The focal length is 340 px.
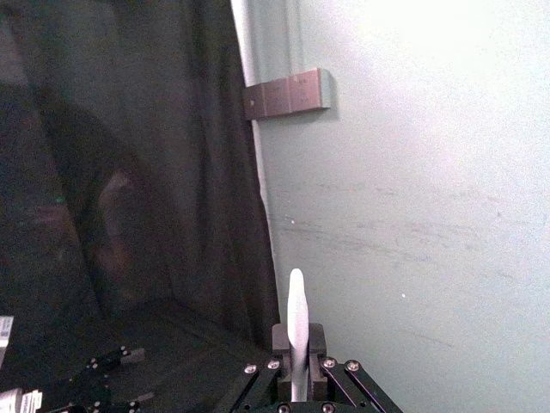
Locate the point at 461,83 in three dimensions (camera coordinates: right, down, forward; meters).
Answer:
(0.337, -0.224, 0.607)

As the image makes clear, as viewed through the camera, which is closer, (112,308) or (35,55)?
(35,55)

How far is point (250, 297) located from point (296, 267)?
0.181 metres

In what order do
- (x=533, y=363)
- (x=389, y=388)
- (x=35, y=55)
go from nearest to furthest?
(x=533, y=363), (x=35, y=55), (x=389, y=388)

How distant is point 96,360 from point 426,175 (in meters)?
0.668

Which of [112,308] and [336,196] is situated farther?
[112,308]

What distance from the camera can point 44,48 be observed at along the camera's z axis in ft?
2.451

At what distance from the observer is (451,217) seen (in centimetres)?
67.0

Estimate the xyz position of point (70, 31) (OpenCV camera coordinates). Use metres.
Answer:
(-0.469, -0.403, 0.770)

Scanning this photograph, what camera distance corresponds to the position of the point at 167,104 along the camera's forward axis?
89.2 cm

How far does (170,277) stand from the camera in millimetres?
985

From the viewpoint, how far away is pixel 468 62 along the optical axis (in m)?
0.591

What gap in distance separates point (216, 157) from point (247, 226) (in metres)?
0.222

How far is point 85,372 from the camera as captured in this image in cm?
47.1

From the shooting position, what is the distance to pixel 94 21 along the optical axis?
2.604 ft

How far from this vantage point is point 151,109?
2.880ft

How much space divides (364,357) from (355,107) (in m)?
0.643

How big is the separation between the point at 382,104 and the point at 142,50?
607 mm

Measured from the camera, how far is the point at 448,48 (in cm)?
60.9

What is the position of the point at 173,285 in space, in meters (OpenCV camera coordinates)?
(-0.298, 0.230, 0.993)

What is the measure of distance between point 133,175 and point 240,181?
0.288 m

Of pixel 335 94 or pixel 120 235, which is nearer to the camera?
pixel 335 94

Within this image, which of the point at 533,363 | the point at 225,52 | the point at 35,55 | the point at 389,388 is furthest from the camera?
the point at 225,52
